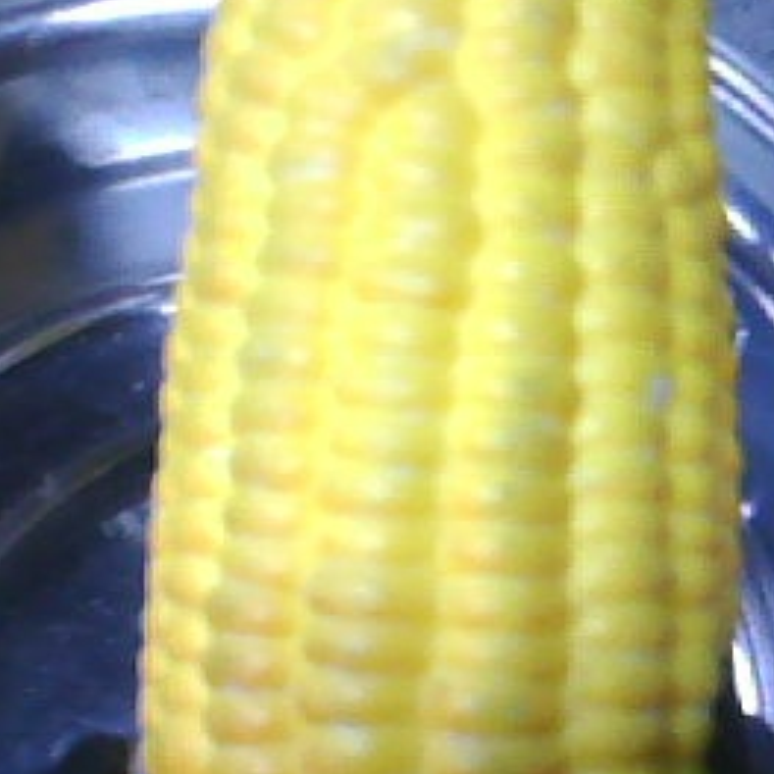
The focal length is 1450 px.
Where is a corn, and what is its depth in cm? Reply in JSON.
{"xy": [448, 548], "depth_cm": 9.6}
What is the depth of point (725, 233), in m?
0.112
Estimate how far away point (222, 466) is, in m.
0.102
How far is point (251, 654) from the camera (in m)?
0.097
